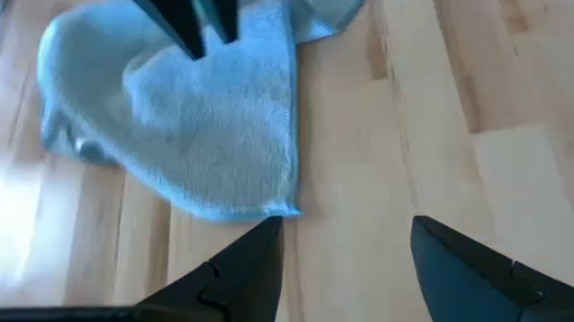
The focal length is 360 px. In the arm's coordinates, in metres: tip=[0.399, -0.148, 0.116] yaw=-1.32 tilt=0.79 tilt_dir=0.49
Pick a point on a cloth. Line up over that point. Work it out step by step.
Cloth: pixel (201, 134)
Where the gripper would land: (386, 282)
Offset right in the image ≈ -0.138 m
Offset up in the image ≈ 0.116 m
Image right, in the arm's axes = (cos(yaw), sin(yaw)) = (cos(-1.32), sin(-1.32)) = (0.248, -0.969)
Image up, in the arm's axes = (-sin(yaw), cos(yaw)) = (0.969, 0.248)
Move = offset right · image right + offset up · image up = -0.138 · (0.248, -0.969) + 0.116 · (0.969, 0.248) = (0.078, 0.162) m
New position = tip + move = (0.399, -0.148) + (0.078, 0.162) = (0.477, 0.014) m
Length of the move = √(0.078² + 0.162²) = 0.180 m
Lined up before the move (within 0.02 m)? 0.180 ≥ 0.02, so no
